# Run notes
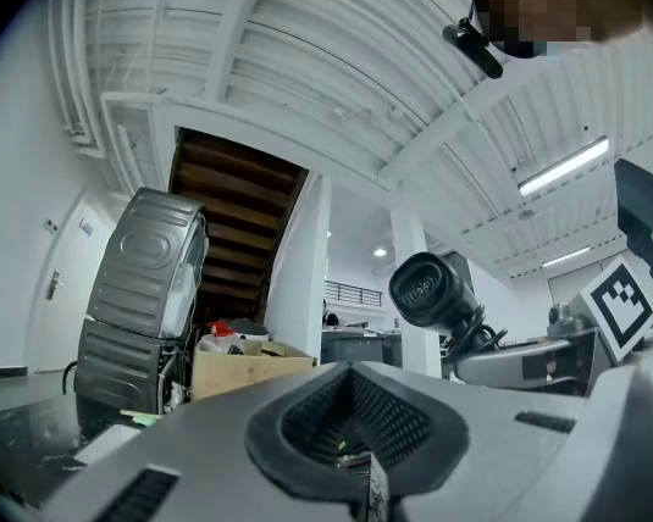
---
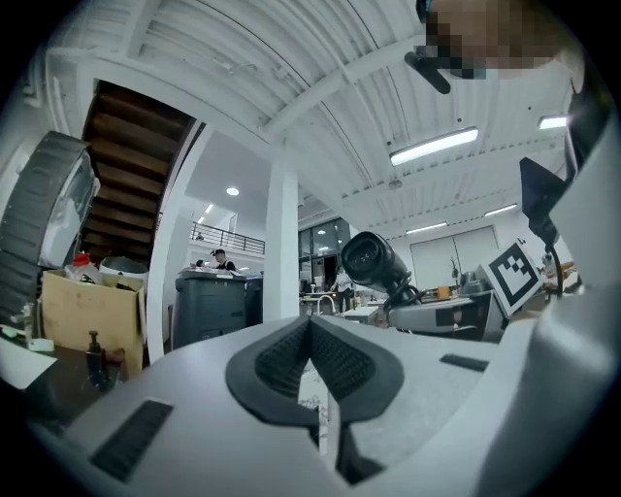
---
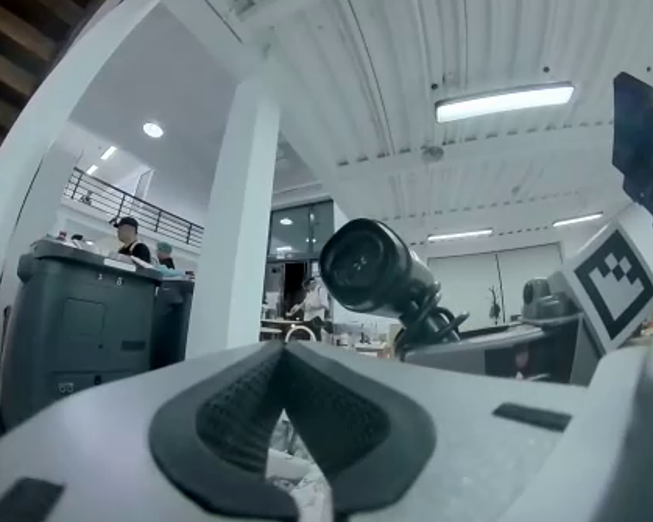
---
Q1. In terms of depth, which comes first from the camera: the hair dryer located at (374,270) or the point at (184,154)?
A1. the hair dryer located at (374,270)

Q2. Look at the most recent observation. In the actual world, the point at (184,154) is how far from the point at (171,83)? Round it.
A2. 2.4 metres

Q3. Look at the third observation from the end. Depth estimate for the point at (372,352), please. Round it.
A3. 1.3 metres

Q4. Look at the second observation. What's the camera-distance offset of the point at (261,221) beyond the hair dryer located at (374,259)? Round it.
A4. 7.7 metres

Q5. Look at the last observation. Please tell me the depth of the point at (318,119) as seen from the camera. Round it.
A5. 2.0 metres

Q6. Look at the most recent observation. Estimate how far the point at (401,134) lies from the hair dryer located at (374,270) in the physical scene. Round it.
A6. 2.5 metres

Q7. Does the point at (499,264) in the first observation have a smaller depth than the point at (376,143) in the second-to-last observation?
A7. no

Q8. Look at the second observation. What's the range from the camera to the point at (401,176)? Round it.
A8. 2.2 metres

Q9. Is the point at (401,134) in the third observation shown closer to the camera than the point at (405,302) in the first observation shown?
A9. no

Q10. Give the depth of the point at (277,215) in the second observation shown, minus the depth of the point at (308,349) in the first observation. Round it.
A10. 0.3 metres

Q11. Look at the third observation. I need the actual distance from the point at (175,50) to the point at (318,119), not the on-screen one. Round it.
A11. 3.2 metres

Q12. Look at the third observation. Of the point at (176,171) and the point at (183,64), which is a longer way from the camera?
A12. the point at (176,171)

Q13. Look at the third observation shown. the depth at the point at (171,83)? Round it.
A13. 3.1 metres

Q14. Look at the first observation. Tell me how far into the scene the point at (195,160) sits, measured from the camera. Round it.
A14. 1.4 metres

